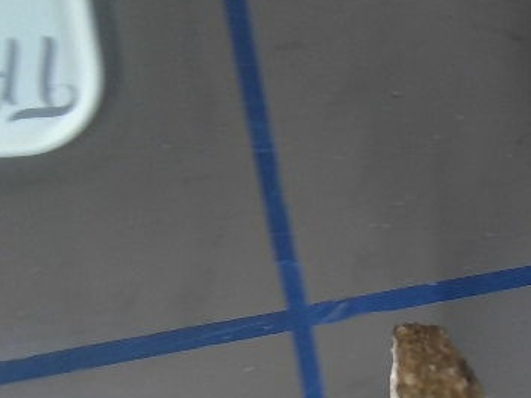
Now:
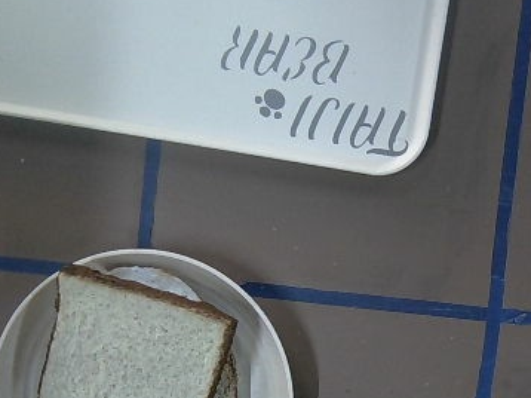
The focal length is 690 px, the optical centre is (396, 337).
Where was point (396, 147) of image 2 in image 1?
[58, 100]
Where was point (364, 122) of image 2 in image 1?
out of view
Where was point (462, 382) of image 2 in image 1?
out of view
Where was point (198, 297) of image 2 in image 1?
out of view
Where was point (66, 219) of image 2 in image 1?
out of view
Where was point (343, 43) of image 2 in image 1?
out of view
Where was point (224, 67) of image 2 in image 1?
out of view
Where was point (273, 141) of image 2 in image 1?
out of view
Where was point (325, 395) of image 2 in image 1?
out of view
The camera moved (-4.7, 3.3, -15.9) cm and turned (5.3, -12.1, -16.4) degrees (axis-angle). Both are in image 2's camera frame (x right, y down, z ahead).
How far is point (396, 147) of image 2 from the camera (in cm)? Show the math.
Same point in image 1: (58, 100)
Lens distortion: small
Without the rotation = (58, 100) rotated by (-5.3, 12.1, 16.4) degrees = (292, 124)
Disparity in x = 292 - 396 = -104 px
Pixels from centre = 292 - 396 = -104 px
Depth = (focal length * move right - pixels from centre * move ahead) / disparity = (690 * (-4.7) - (-104) * (-15.9)) / (-104) = (-3243 - 1653.6) / (-104) = -4896.6 / (-104) = 47.1 cm
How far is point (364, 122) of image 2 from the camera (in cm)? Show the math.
Same point in image 1: out of view, so can't triangulate
Depth ≈ 46.8 cm
